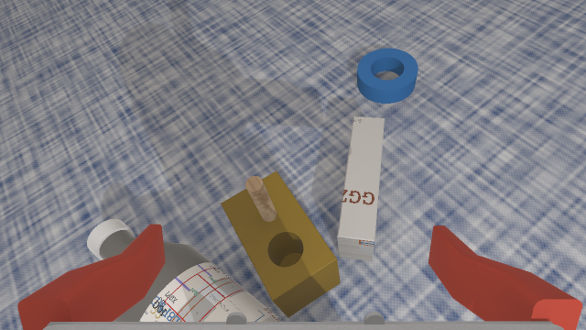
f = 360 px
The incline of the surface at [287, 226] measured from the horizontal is 2 degrees.
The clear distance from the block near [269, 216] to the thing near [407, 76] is 0.138 m.
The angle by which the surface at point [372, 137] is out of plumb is 90 degrees.
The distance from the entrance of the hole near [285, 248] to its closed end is 0.043 m.
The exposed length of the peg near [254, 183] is 0.043 m.
